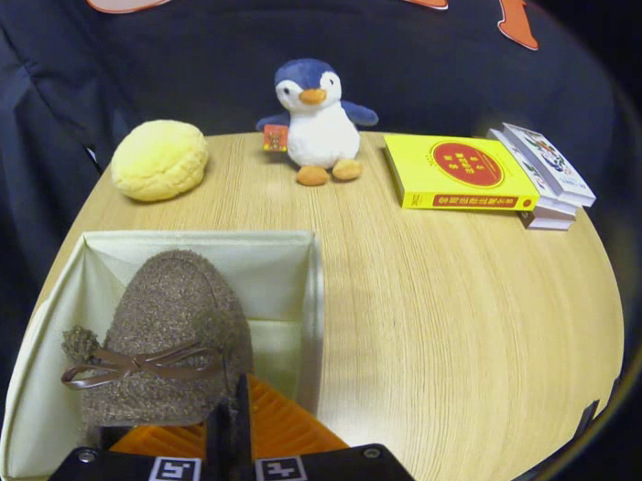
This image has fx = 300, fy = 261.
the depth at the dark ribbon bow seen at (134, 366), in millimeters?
100
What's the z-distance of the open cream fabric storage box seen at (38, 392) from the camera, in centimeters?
10.9
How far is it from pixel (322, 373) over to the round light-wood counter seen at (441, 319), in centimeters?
16.4
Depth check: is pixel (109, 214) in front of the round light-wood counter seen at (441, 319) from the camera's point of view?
No
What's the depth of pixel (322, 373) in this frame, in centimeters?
29.6
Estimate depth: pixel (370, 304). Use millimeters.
353
